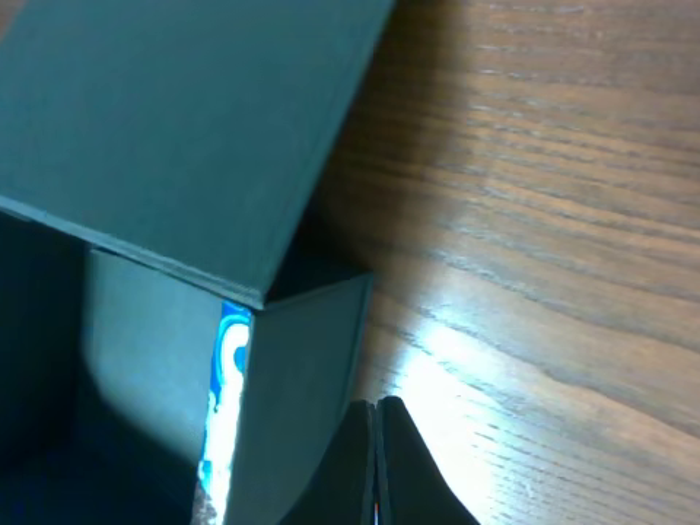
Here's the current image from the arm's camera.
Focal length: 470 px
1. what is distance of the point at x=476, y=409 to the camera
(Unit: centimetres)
It's 19.8 cm away.
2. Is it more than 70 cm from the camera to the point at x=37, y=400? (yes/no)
No.
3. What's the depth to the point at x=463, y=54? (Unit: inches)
Close to 7.1 in.
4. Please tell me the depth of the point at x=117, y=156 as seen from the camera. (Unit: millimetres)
It's roughly 185 mm from the lens.
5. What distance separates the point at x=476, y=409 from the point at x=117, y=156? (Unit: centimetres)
Around 17.7 cm, point to point.
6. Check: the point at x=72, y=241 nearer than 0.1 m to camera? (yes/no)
No.
